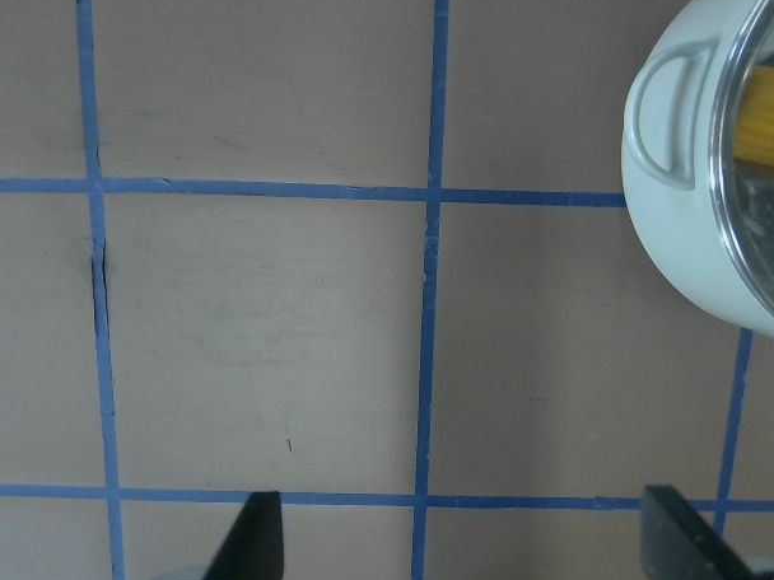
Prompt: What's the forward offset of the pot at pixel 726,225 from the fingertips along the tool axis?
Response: 5.6 inches

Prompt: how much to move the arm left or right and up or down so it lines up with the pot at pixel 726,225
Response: Right by 5.7 inches and up by 3.0 inches

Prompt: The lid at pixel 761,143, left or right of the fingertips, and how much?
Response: Right by 7.4 inches

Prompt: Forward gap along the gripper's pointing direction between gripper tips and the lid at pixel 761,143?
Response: 7.4 inches

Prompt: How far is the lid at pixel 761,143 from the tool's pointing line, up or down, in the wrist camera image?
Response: Up by 4.8 inches

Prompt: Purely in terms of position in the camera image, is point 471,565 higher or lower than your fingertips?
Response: Lower

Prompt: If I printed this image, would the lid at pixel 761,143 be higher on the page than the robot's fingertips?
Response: Yes

